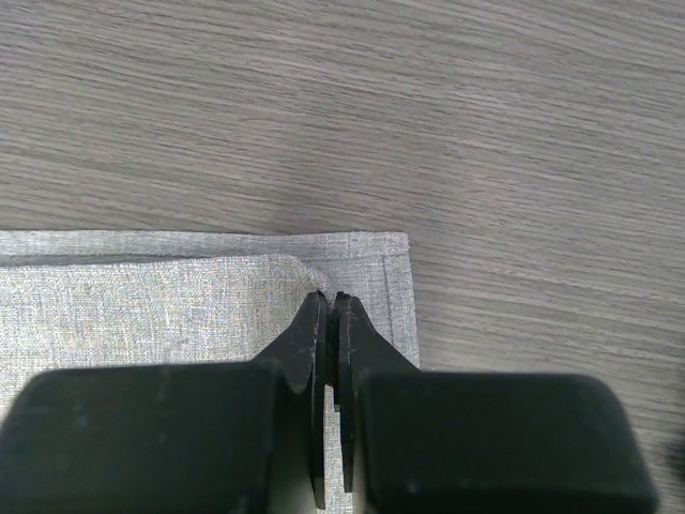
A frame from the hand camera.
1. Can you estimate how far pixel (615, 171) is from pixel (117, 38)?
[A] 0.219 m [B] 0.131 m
[A]
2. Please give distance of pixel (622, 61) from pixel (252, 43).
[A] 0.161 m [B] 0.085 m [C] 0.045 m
[A]
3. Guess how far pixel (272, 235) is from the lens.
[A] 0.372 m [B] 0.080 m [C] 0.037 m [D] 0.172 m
[D]
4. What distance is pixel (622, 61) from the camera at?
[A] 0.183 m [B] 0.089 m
[A]
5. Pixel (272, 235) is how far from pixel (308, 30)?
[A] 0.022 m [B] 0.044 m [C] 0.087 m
[C]
